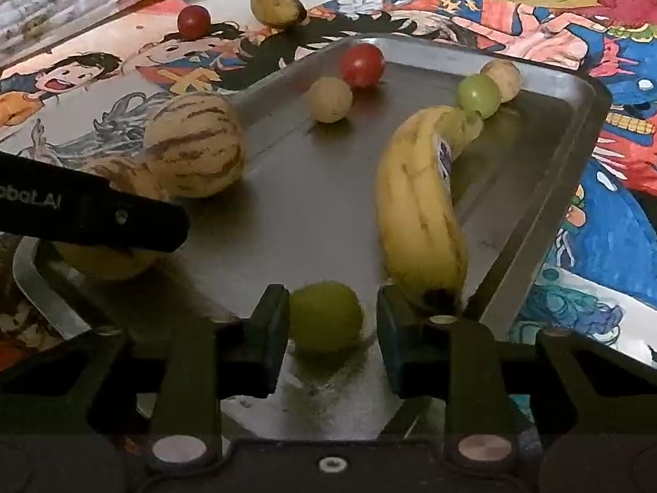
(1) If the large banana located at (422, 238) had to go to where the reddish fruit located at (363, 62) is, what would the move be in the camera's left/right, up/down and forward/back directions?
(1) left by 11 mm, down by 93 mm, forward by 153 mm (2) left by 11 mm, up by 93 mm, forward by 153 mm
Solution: (2) left by 11 mm, up by 93 mm, forward by 153 mm
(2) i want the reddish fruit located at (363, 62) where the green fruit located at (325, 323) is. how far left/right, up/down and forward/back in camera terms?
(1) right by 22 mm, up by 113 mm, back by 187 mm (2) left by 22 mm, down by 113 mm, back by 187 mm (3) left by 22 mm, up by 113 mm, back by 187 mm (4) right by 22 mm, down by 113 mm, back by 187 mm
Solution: (2) left by 22 mm, down by 113 mm, back by 187 mm
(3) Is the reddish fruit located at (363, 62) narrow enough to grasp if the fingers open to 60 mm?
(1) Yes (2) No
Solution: (1) Yes
